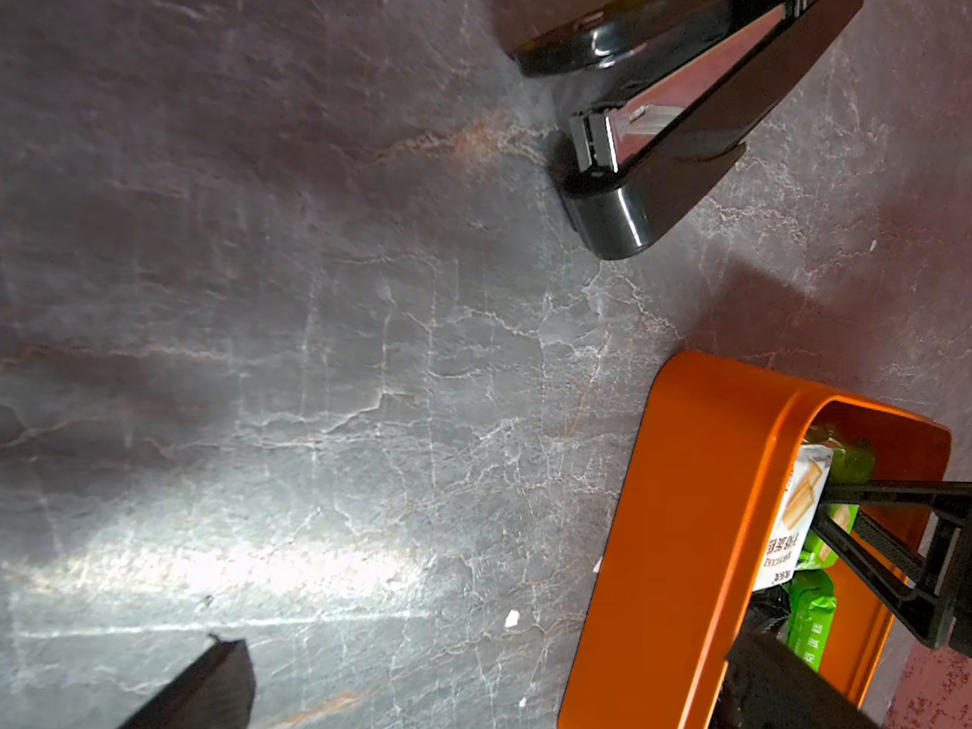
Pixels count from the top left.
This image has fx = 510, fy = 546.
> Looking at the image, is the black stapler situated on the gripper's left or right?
Right
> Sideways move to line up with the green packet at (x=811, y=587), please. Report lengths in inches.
Right 7.0 inches
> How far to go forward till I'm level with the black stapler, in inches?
4.8 inches
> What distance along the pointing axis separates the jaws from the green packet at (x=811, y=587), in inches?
5.5 inches
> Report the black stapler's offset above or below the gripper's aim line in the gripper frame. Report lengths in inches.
Up 4.0 inches
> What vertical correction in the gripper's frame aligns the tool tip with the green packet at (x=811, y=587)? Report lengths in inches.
Down 5.5 inches
